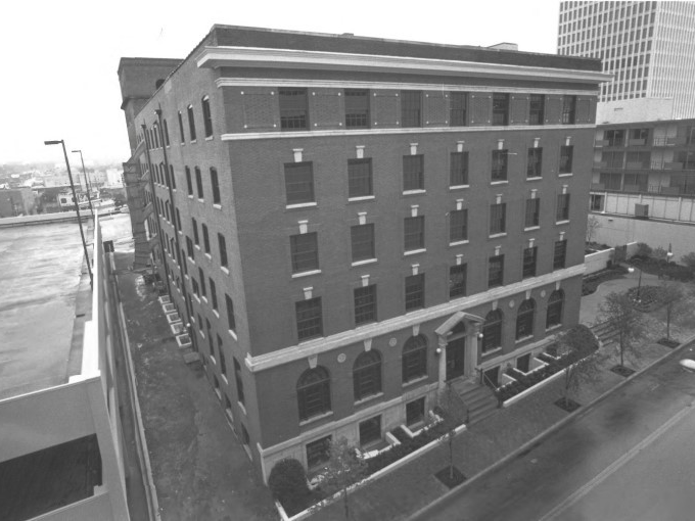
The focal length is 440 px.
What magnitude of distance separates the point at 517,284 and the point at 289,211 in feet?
63.9

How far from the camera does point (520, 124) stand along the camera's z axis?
30.7 metres

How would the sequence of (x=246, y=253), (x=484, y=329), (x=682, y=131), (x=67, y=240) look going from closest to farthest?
1. (x=246, y=253)
2. (x=484, y=329)
3. (x=67, y=240)
4. (x=682, y=131)

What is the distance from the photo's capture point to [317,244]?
78.0ft

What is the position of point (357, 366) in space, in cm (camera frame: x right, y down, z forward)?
(58, 652, 2686)

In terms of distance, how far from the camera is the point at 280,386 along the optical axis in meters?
24.0

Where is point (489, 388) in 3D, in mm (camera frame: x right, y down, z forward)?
(10323, 9374, 32136)

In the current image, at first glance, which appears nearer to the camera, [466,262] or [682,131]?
[466,262]

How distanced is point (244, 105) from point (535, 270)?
25362mm

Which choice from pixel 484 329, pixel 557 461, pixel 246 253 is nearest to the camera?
pixel 246 253

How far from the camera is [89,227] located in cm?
5322

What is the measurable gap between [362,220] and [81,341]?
50.1 feet

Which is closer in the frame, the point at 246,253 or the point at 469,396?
the point at 246,253

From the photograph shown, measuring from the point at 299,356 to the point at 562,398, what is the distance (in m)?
20.3

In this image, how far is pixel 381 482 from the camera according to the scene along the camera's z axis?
2510 centimetres

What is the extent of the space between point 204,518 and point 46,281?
1897cm

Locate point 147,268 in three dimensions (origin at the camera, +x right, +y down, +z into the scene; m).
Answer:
(-29.30, 1.12, 62.93)

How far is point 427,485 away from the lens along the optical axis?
24.8 metres

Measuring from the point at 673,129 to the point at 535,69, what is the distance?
49842mm

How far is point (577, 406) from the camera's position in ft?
102

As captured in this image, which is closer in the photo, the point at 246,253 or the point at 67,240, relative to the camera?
the point at 246,253

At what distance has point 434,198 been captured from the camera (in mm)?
27693

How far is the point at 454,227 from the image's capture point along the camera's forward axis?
2945 centimetres
